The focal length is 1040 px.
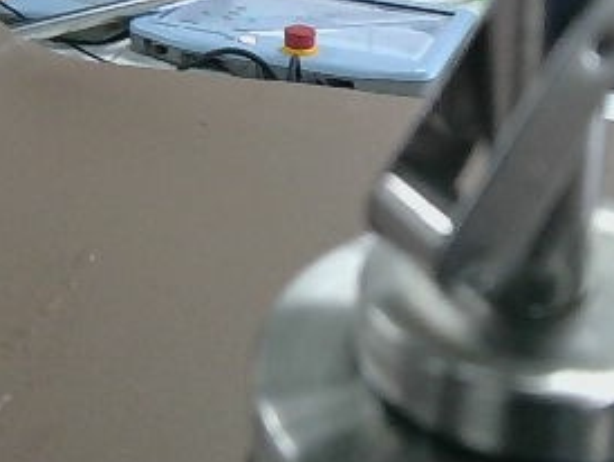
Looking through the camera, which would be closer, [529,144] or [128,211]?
[529,144]

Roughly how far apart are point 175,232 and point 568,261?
1.137ft

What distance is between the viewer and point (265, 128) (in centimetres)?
59.8

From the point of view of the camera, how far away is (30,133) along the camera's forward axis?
22.53 inches

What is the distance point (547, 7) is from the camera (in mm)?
139

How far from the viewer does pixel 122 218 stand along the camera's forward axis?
496 mm

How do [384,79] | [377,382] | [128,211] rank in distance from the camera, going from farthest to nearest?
[384,79]
[128,211]
[377,382]

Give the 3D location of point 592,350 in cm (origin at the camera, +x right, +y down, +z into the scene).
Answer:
(4.2, 1.8, 15.0)

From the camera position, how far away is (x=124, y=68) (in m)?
0.667

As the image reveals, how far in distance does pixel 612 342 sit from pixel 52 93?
52.2 cm

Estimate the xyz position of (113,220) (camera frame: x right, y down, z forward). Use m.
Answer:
(-0.090, -0.005, 0.493)

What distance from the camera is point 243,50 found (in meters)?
0.908

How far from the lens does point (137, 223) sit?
49.2 centimetres

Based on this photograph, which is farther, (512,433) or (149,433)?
(149,433)

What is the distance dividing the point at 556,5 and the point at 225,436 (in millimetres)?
257

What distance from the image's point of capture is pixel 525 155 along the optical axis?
0.147 meters

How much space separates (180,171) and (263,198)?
50mm

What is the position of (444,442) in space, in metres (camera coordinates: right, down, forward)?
(0.021, 0.031, 0.155)

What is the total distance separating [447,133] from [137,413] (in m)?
0.242

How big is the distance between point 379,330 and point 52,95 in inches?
19.58

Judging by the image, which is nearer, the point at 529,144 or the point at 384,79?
the point at 529,144

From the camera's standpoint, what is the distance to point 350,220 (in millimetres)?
506

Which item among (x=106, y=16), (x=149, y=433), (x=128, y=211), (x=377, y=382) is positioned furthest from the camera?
(x=106, y=16)
